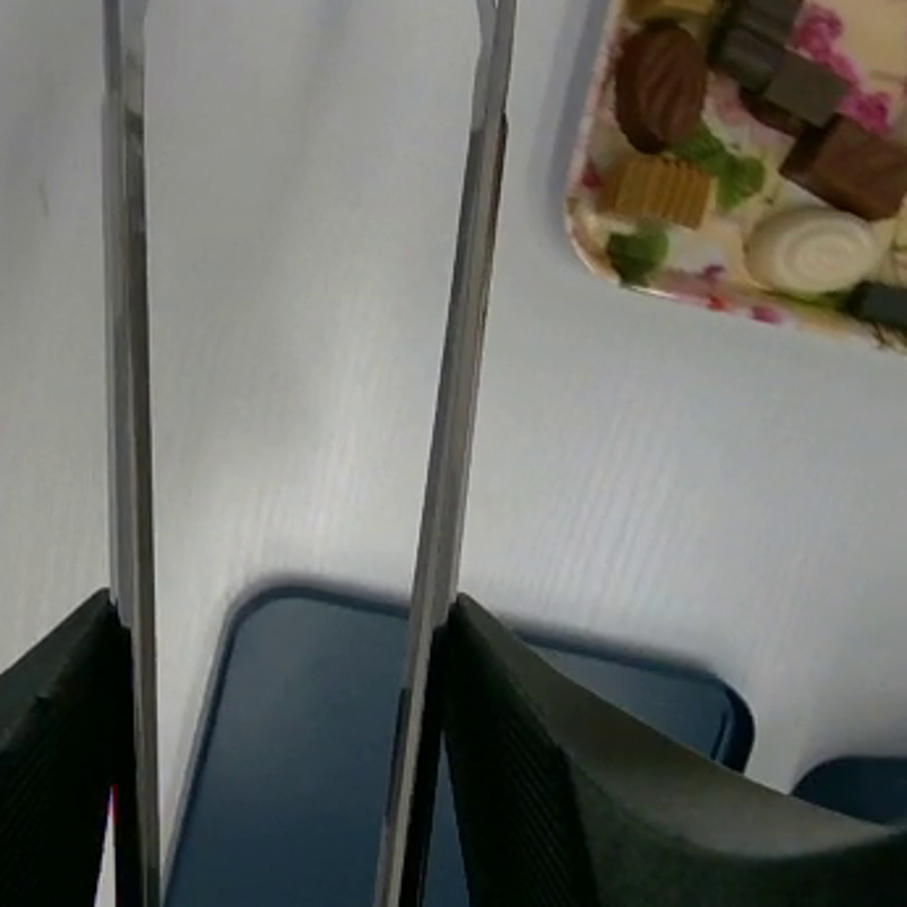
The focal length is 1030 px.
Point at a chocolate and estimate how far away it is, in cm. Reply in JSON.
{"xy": [848, 163], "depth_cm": 30.3}
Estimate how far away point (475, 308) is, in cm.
31.8
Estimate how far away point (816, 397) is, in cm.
33.6
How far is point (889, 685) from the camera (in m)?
0.361
